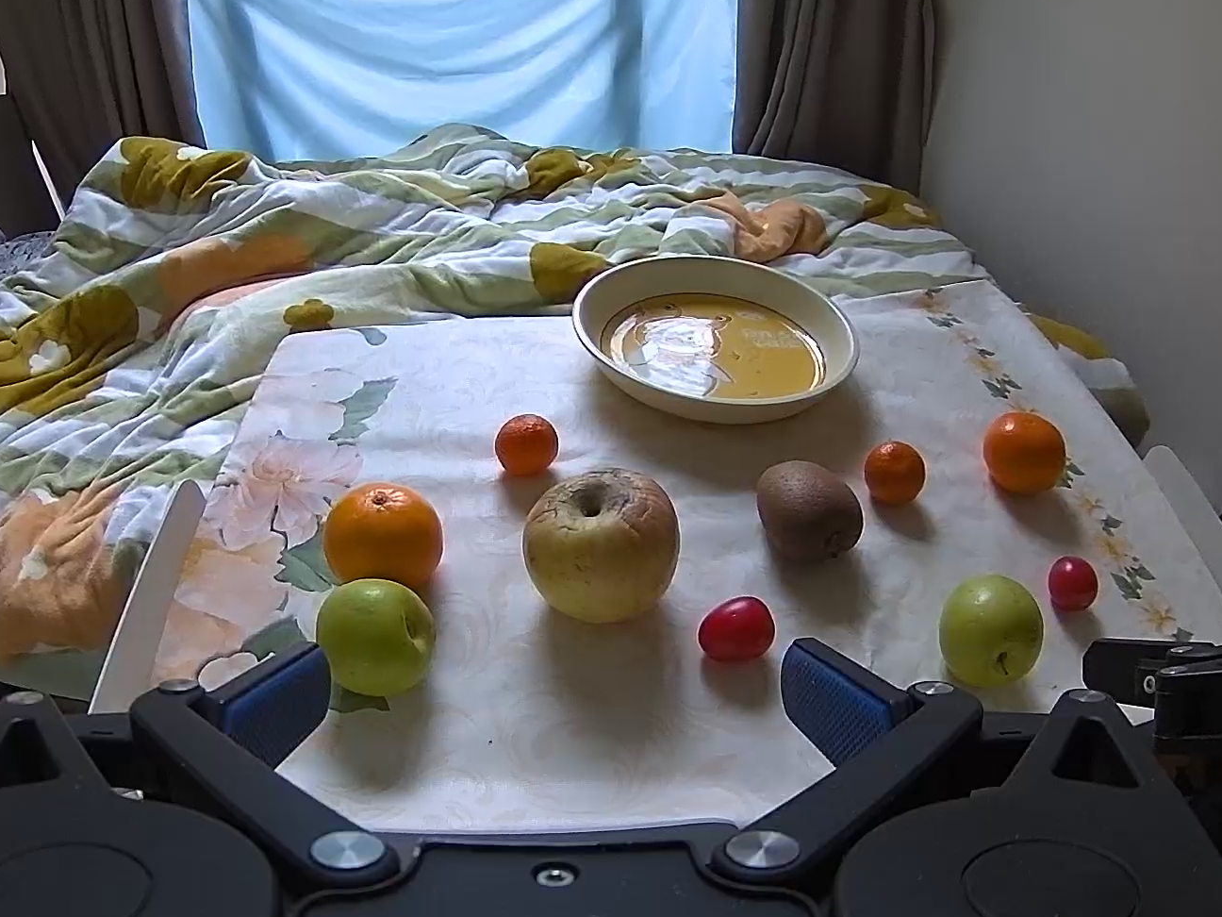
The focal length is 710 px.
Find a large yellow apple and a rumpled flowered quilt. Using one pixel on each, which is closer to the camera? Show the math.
Large yellow apple: at (600, 543), depth ≈ 29.1 cm
Rumpled flowered quilt: at (178, 282), depth ≈ 88.9 cm
Compare the depths: 29.1 < 88.9
Closer to the camera: large yellow apple
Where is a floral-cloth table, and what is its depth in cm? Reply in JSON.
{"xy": [631, 735], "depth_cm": 28.6}
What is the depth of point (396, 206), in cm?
102.1
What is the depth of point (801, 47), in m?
1.246
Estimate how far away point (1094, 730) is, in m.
0.073
